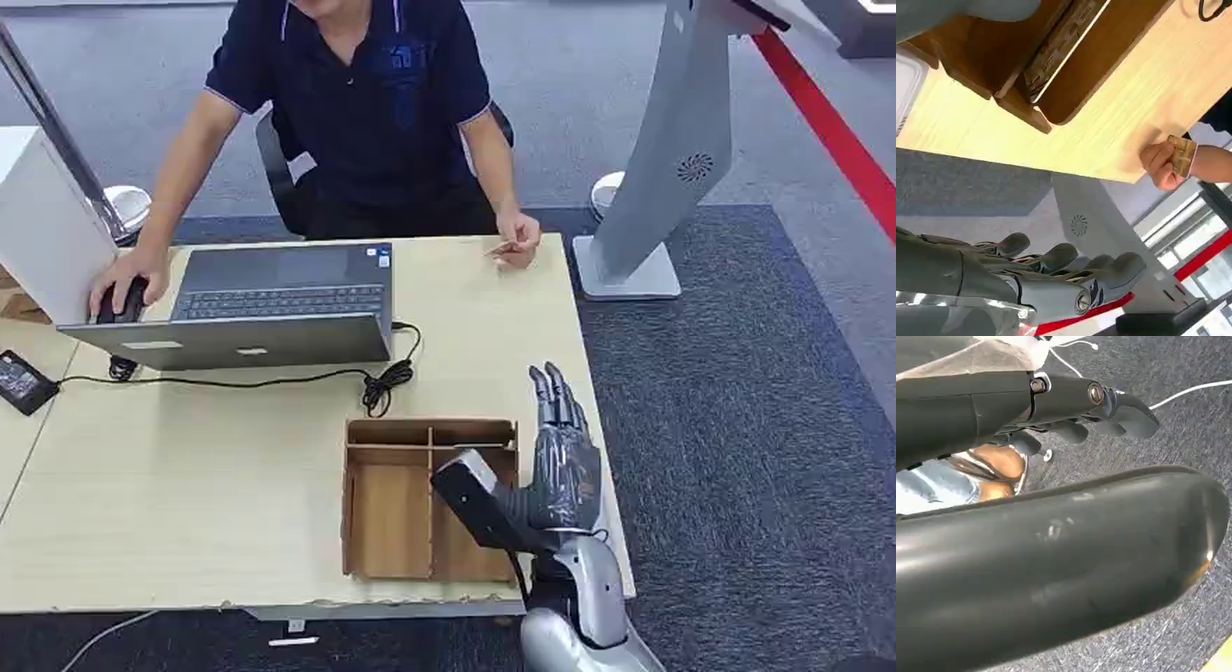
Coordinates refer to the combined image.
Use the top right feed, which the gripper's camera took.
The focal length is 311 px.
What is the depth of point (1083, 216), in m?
1.32
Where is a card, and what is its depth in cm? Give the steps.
Position in the image: (1183, 154)
Edges: (1174, 174), (1182, 138)
Size in the image = sqrt((1182 - 1174)^2 + (174 - 138)^2) = 37 px
True size ≈ 6.1 cm
Depth = focal length * true size / size in the image = 311 * 6.1 / 37 = 51.3 cm
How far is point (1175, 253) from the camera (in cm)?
385.1
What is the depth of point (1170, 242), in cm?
390.2
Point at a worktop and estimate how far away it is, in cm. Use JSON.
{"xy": [1128, 108], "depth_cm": 41.8}
